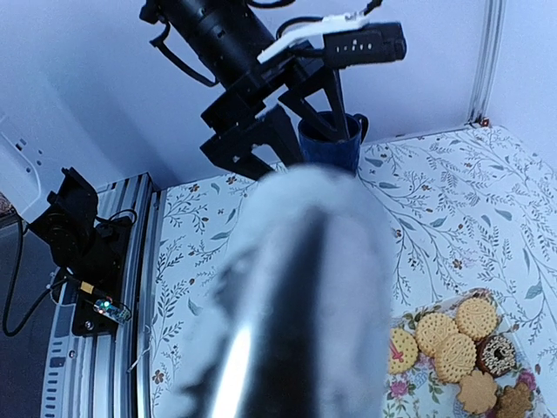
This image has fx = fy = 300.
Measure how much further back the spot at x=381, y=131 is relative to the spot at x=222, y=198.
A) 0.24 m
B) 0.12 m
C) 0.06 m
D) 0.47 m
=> B
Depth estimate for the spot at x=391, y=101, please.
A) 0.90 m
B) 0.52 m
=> B
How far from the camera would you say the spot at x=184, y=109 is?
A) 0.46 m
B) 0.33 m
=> A
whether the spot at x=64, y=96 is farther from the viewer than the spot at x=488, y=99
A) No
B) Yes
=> A
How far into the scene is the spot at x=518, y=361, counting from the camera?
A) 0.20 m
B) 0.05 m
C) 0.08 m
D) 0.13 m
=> A
